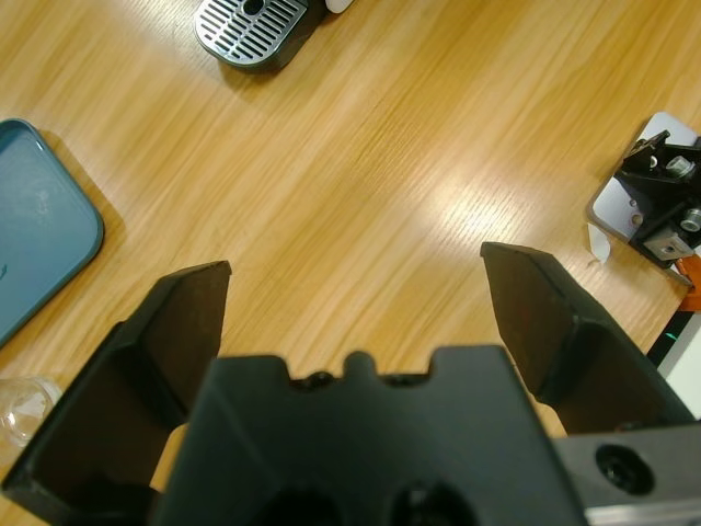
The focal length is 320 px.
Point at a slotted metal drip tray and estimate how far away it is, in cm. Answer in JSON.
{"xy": [242, 32], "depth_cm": 27.0}
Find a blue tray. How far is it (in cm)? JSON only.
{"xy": [52, 229], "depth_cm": 29.5}
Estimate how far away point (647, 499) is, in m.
0.04
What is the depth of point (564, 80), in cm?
28.0
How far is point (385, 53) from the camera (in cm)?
28.9
